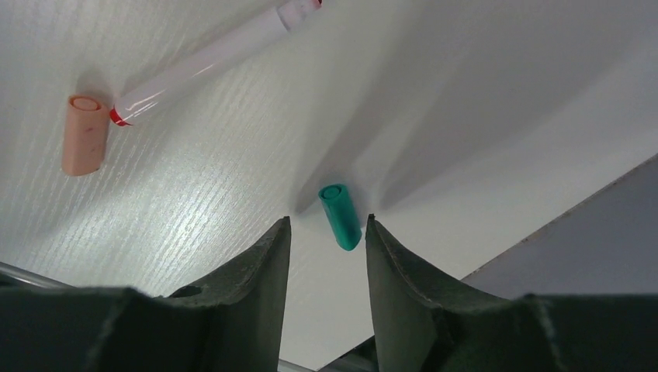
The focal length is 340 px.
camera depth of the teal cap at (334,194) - 14.2 centimeters
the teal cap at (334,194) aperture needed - 1.2 centimeters
